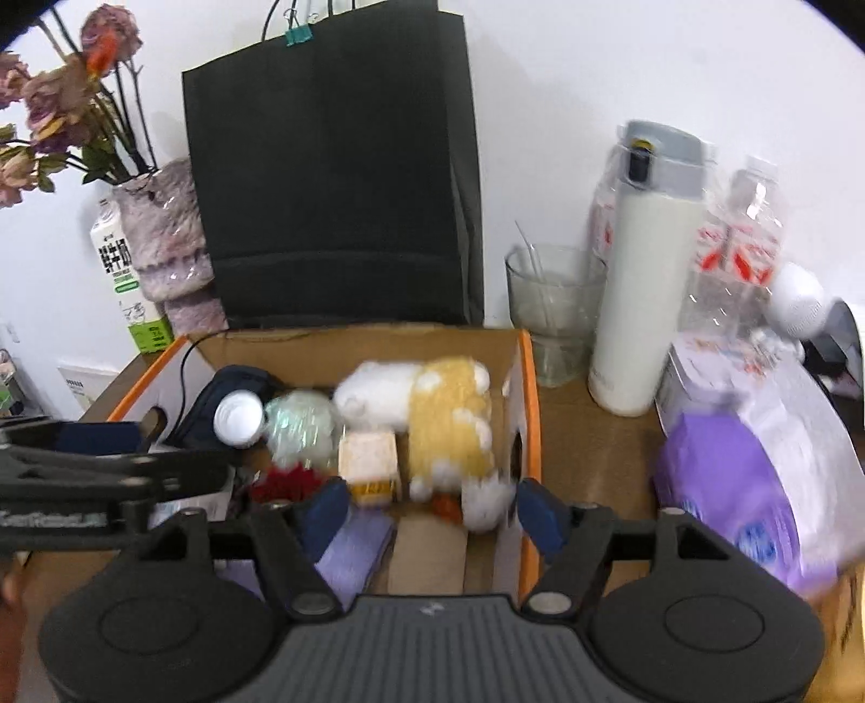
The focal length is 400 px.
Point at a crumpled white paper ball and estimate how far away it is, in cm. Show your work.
Pixel: (483, 501)
Opposite edges: (486, 478), (492, 530)
Size in pixels = sqrt((492 - 486)^2 + (530 - 478)^2) = 52 px
Real size: about 3.2 cm
Depth = focal length * real size / size in pixels = 400 * 3.2 / 52 = 24.6 cm
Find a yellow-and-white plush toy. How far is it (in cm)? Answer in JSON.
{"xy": [443, 410], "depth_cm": 26.3}
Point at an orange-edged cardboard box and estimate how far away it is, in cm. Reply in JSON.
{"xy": [527, 410], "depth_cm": 23.6}
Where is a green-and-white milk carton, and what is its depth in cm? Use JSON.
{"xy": [125, 281], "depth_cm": 38.9}
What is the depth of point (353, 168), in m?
0.26
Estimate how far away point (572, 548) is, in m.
0.07
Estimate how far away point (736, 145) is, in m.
0.24
